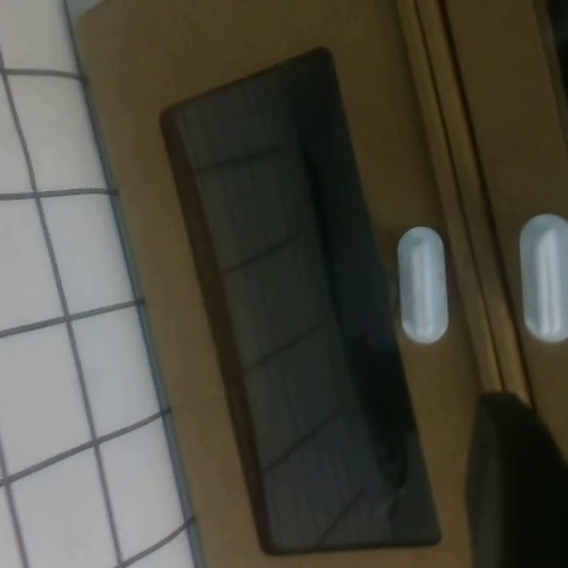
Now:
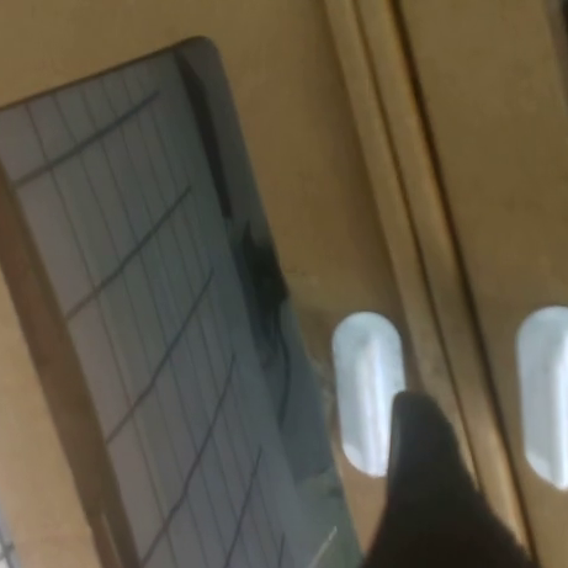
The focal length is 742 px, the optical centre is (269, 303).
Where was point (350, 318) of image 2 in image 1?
[410, 231]
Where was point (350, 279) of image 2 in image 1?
[411, 204]
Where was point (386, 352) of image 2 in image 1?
[433, 253]
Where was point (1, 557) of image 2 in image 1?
[160, 415]
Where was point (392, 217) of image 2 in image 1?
[440, 160]
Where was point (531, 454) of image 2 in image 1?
[528, 319]
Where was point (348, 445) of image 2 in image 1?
[405, 321]
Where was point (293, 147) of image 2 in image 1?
[377, 117]
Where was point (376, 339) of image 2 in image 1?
[426, 243]
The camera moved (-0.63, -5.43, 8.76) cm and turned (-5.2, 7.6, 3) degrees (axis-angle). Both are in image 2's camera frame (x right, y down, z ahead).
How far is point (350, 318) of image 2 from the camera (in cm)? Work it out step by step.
In image 1: (410, 231)
Lens distortion: small
Without the rotation = (410, 231) rotated by (5.2, -7.6, -3) degrees = (305, 159)
Parallax in y = 159 - 318 = -159 px
Pixels from centre = 159 - 303 = -144 px
Depth = (focal length * move down - pixels from centre * move ahead) / parallax = (742 * (-5.43) - (-144) * 8.76) / (-159) = (-4029.06 - (-1261.44)) / (-159) = -2767.62 / (-159) = 17.4 cm
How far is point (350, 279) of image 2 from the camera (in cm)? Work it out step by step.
In image 1: (411, 204)
Lens distortion: small
Without the rotation = (411, 204) rotated by (5.2, -7.6, -3) degrees = (305, 132)
Parallax in y = 132 - 279 = -147 px
Pixels from centre = 132 - 303 = -171 px
Depth = (focal length * move down - pixels from centre * move ahead) / parallax = (742 * (-5.43) - (-171) * 8.76) / (-147) = (-4029.06 - (-1497.96)) / (-147) = -2531.1 / (-147) = 17.2 cm
